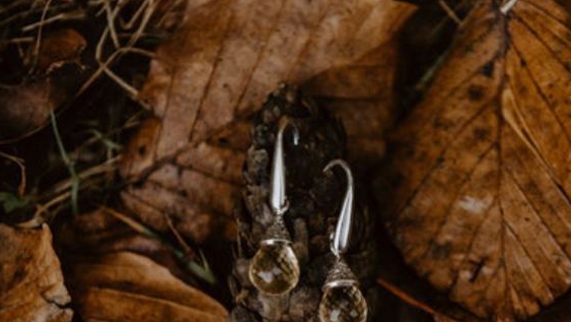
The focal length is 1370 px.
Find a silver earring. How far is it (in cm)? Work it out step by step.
Position in the image: (277, 241)
Endpoints: (273, 294), (285, 117)
Size in pixels = √((285 − 273)² + (294 − 117)²) = 177 px
Actual size ≈ 3.6 cm
Depth = focal length × actual size / size in pixels = 1370 × 3.6 / 177 = 27.9 cm
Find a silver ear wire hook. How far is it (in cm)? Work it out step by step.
Position in the image: (279, 168)
Endpoints: (275, 212), (286, 117)
Size in pixels = √((286 − 275)² + (212 − 117)²) = 96 px
Actual size ≈ 2.0 cm
Depth = focal length × actual size / size in pixels = 1370 × 2.0 / 96 = 28.5 cm
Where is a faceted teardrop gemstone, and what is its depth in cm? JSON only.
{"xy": [343, 308], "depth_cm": 27.9}
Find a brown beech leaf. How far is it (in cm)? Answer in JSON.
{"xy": [499, 163], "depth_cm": 29.9}
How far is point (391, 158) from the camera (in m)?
0.31
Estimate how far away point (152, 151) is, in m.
0.31
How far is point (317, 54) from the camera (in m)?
0.30
